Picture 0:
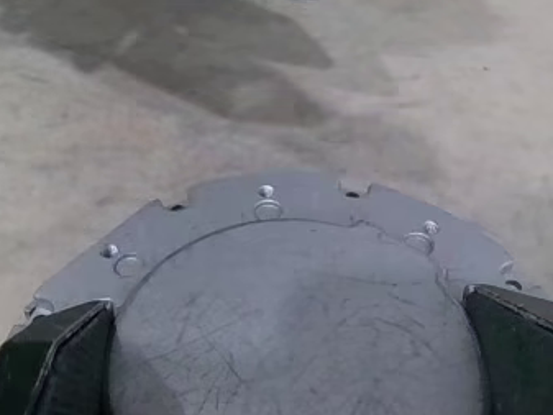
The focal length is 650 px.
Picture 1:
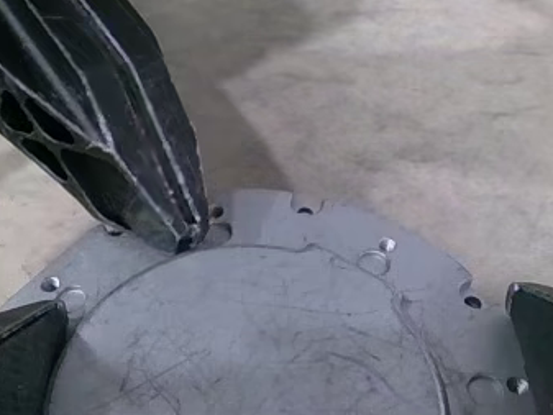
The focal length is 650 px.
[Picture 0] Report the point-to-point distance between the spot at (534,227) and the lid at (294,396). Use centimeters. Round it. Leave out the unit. 9
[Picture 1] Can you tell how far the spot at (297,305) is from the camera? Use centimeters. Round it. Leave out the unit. 9
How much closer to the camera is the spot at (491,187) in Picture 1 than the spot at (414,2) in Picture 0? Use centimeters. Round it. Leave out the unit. 7
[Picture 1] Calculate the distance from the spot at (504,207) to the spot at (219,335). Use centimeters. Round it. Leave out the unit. 9
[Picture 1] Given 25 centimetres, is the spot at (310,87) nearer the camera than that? yes
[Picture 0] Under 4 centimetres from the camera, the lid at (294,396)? no
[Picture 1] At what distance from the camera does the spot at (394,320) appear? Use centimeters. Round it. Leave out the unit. 9
